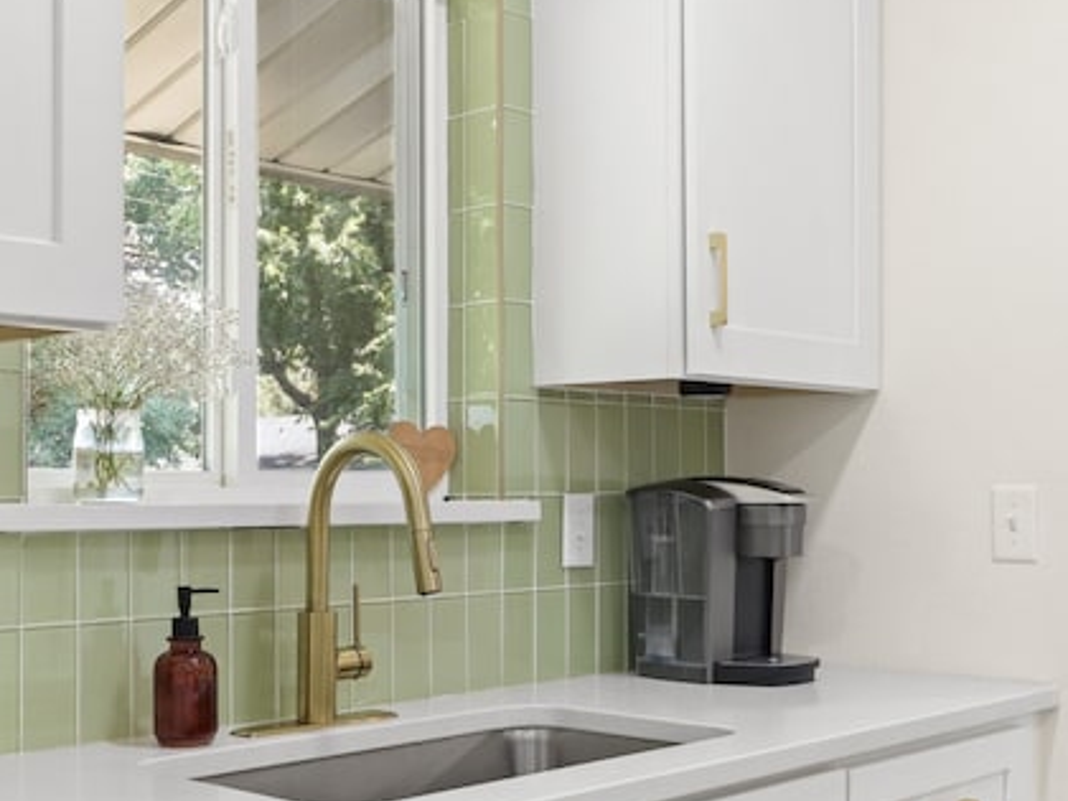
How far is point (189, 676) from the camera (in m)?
1.824
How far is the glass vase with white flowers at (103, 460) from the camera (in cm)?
193.8
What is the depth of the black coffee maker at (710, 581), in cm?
248.4
